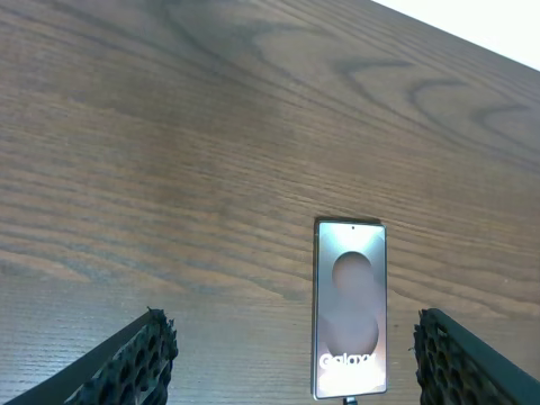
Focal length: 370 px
Question: which is deeper the surface at (60, 253) or the surface at (372, 245)
Answer: surface at (372, 245)

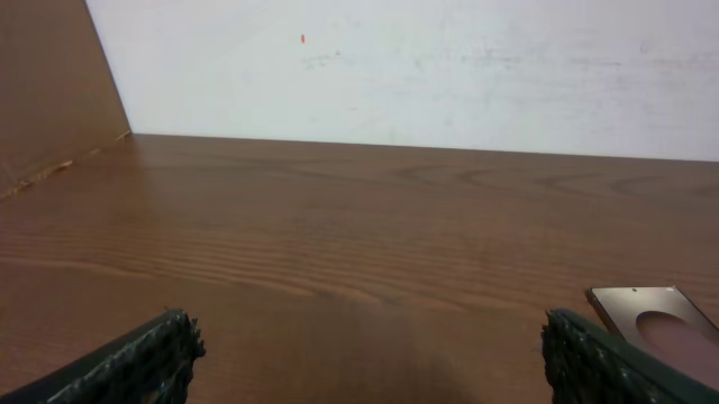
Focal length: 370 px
Question: which is deeper the surface at (530, 185) or the surface at (296, 147)
Answer: surface at (296, 147)

